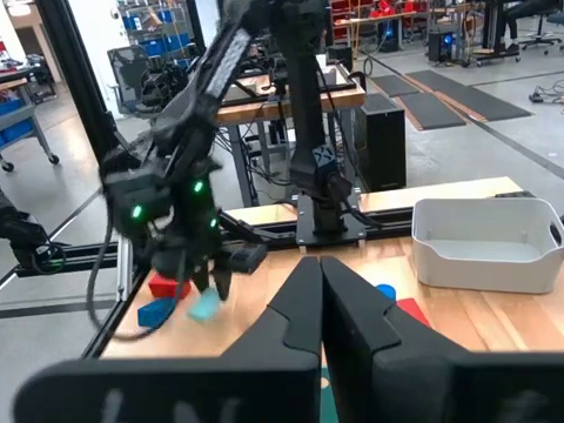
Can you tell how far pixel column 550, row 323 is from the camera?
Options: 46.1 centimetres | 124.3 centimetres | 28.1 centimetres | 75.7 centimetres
46.1 centimetres
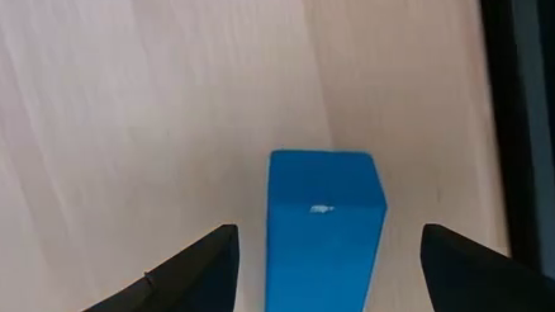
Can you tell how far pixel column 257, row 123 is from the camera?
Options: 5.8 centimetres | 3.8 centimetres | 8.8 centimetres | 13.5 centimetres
13.5 centimetres
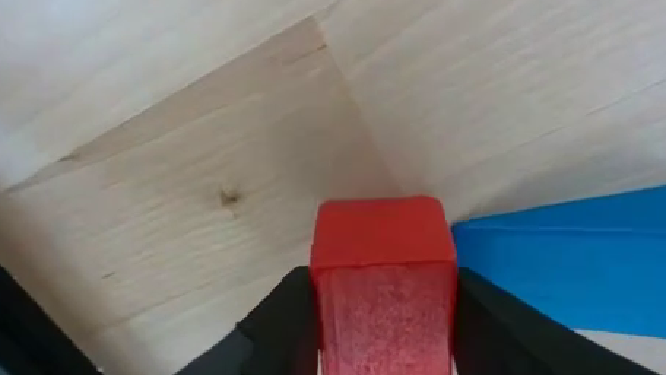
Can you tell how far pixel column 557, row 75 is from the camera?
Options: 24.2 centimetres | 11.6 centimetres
11.6 centimetres
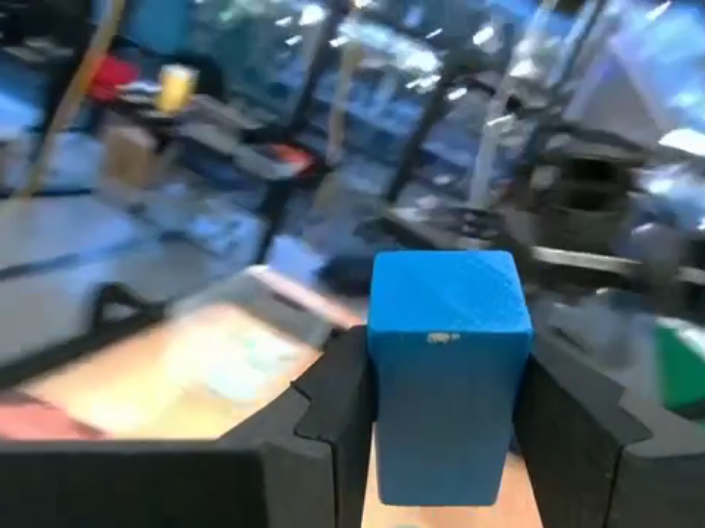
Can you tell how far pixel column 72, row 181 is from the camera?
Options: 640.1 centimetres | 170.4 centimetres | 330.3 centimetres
330.3 centimetres
